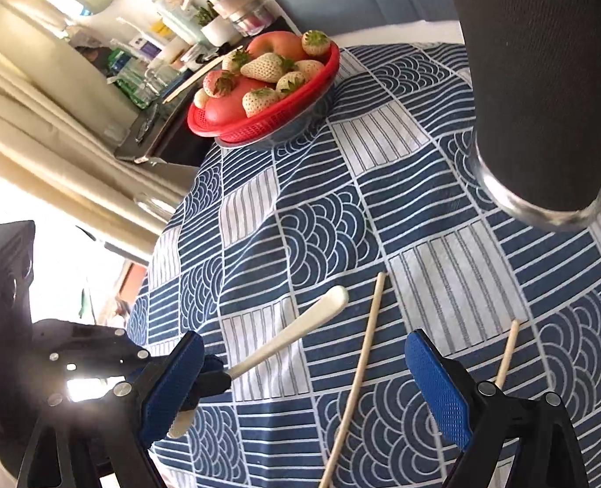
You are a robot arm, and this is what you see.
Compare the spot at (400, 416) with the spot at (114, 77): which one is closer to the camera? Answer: the spot at (400, 416)
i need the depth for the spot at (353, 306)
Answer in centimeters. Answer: 17.1 cm
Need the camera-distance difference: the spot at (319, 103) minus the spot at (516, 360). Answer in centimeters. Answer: 13.2 cm
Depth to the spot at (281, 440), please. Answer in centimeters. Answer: 15.3 cm
